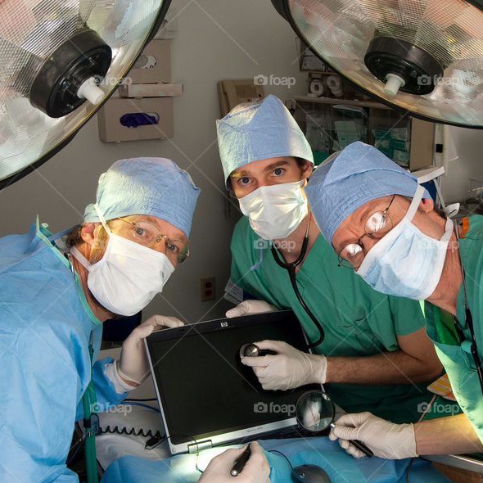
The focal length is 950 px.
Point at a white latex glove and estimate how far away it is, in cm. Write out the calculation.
Position in the image: (375, 435)
Edges: (332, 428), (416, 444)
Size in the image = √((416 − 332)² + (444 − 428)²) = 86 px
True size ≈ 17.2 cm
Depth = focal length × true size / size in the image = 950 × 17.2 / 86 = 190.0 cm
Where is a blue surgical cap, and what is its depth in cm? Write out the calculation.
Position in the image: (354, 184)
Edges: (309, 202), (399, 166)
Size in the image = √((399 − 309)² + (202 − 166)²) = 97 px
True size ≈ 18.4 cm
Depth = focal length × true size / size in the image = 950 × 18.4 / 97 = 180.2 cm
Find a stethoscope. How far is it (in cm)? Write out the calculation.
Position in the image: (293, 279)
Edges: (308, 210), (313, 346)
Size in the image = √((313 − 308)² + (346 − 210)²) = 136 px
True size ≈ 33.4 cm
Depth = focal length × true size / size in the image = 950 × 33.4 / 136 = 233.3 cm
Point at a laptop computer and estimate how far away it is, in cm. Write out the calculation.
Position in the image: (220, 381)
Edges: (161, 407), (305, 343)
Size in the image = √((305 − 161)² + (407 − 343)²) = 158 px
True size ≈ 34.1 cm
Depth = focal length × true size / size in the image = 950 × 34.1 / 158 = 205.0 cm
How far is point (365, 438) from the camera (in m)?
1.910
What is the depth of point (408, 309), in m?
2.195
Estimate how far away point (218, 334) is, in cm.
211.7
